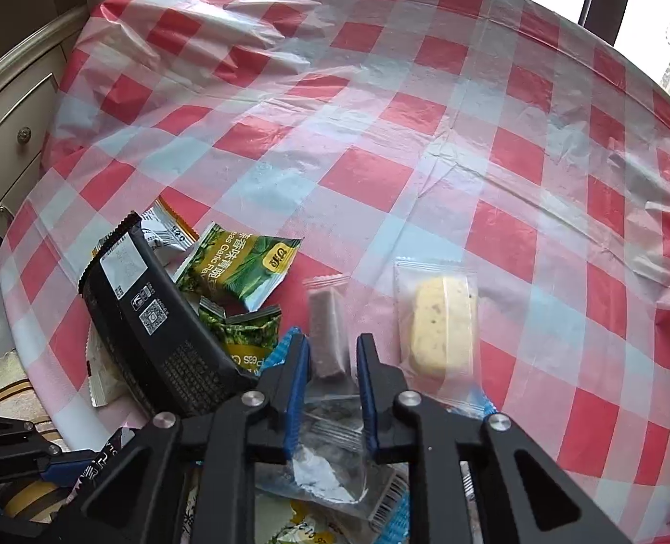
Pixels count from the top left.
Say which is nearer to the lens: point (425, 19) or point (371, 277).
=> Point (371, 277).
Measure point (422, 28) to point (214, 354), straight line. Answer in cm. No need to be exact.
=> Around 40 cm.
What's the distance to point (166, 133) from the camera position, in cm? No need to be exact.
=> Around 25 cm.
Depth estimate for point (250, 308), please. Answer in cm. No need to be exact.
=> Around 14 cm.
